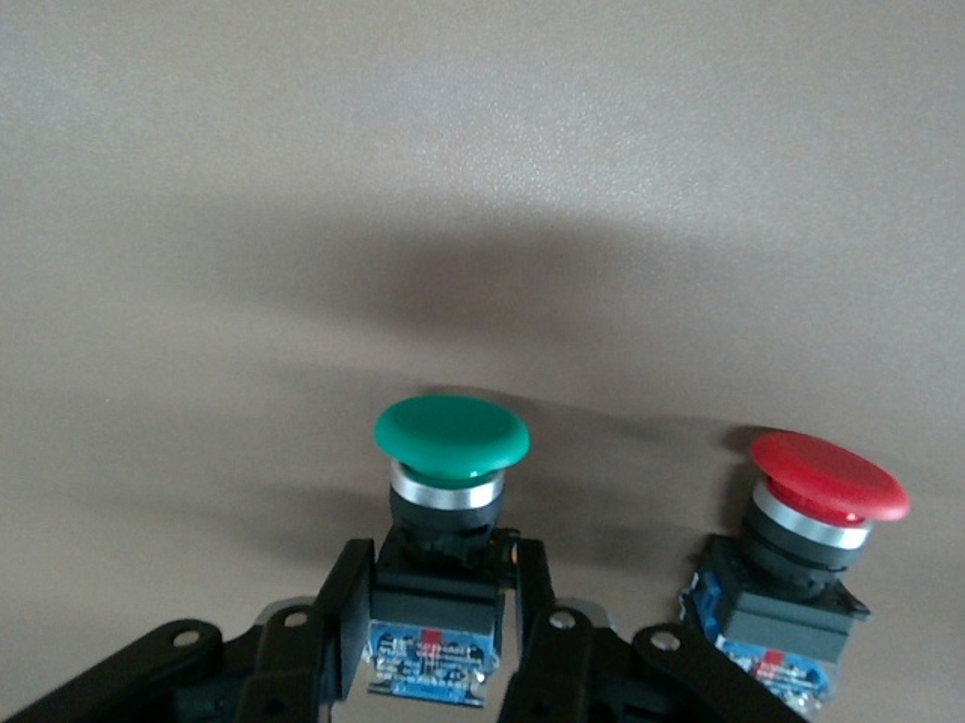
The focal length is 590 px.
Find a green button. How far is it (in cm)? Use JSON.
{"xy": [454, 440], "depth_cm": 14.3}
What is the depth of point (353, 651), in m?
0.134
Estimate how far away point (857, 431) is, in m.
0.173
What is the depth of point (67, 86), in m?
0.166
